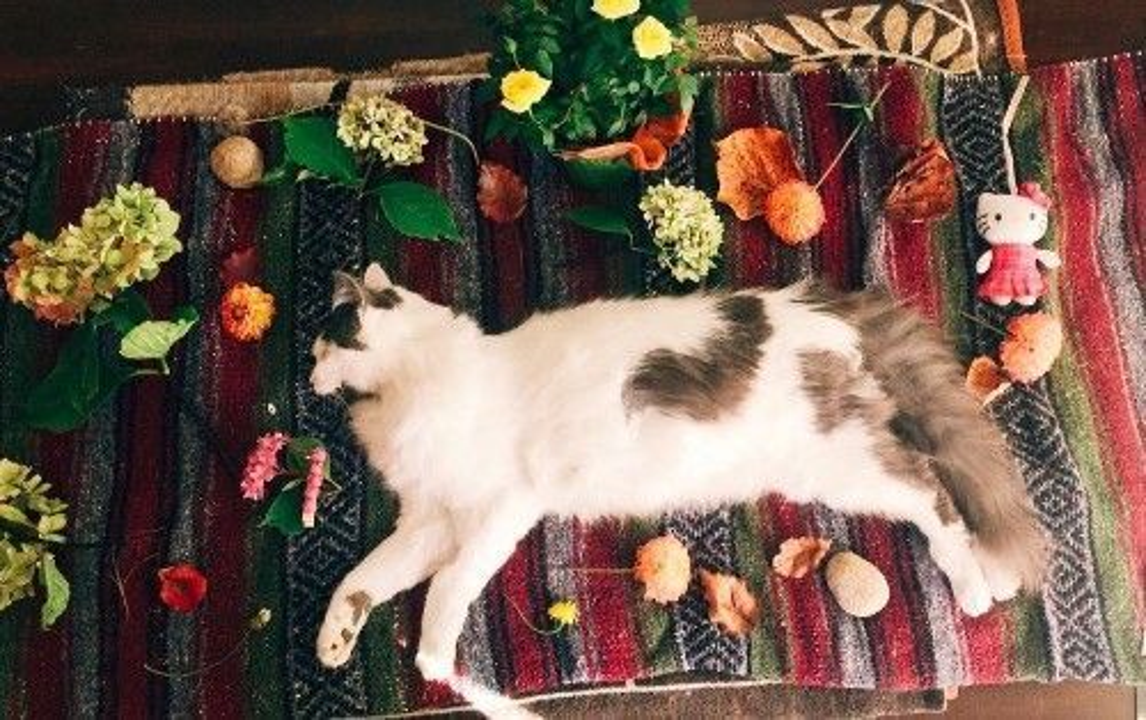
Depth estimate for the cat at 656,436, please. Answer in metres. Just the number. 1.180
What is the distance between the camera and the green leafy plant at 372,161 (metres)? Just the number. 1.301
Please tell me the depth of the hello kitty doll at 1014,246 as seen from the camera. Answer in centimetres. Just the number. 127.7
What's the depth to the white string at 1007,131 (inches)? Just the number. 52.3
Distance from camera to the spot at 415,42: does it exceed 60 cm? yes
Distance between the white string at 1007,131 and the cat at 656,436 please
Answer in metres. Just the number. 0.394
